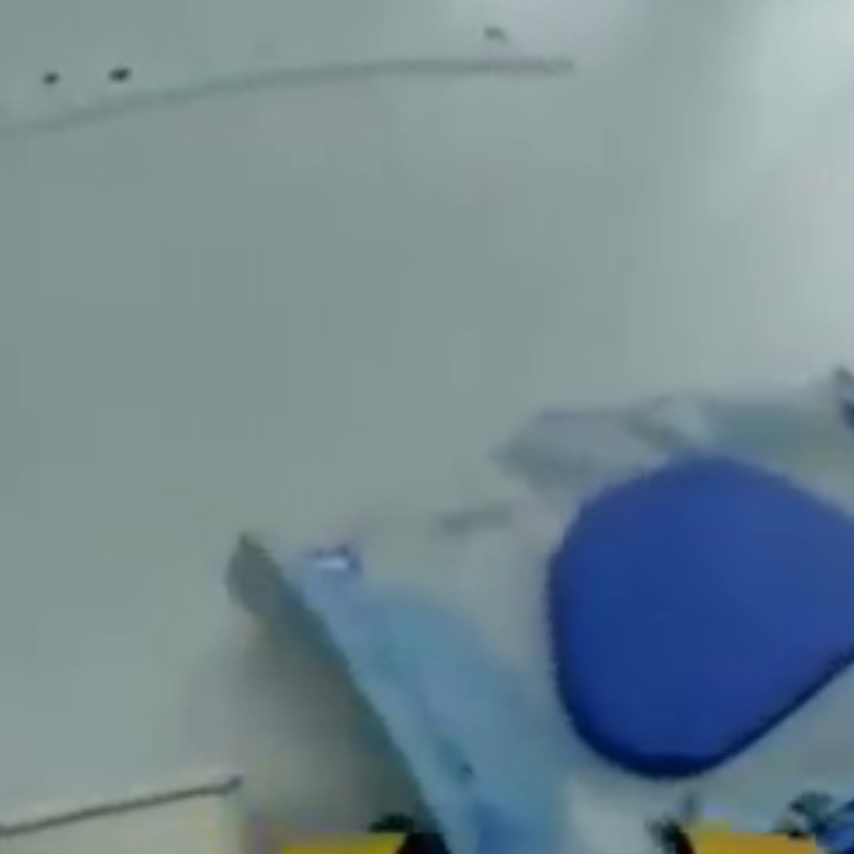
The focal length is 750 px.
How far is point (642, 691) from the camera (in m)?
0.152
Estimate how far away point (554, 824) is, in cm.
13.3
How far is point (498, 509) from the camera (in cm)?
18.2
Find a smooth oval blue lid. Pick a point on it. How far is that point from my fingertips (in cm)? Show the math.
Where the fingertips would meet: pixel (506, 807), depth: about 12.4 cm
Smooth oval blue lid: pixel (712, 593), depth: about 17.0 cm
Forward = object depth - fingertip depth = 17.0 - 12.4 = 4.6 cm
Right of the fingertips: about 4.7 cm
Down from the fingertips: about -3.3 cm
Total distance = sqrt(forward^2 + right^2 + down^2) = sqrt(4.6^2 + 4.7^2 + (-3.3)^2) = 7.4 cm
